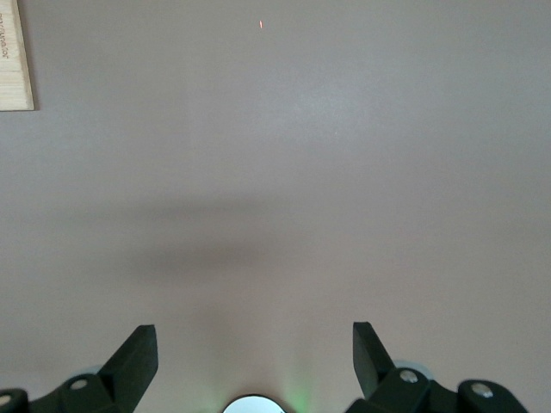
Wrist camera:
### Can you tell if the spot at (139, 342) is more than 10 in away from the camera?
no

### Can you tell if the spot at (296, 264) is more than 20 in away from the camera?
yes

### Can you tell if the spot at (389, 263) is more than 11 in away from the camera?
yes

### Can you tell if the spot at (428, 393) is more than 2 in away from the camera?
yes

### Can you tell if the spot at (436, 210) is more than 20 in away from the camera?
yes

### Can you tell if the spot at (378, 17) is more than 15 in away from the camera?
yes

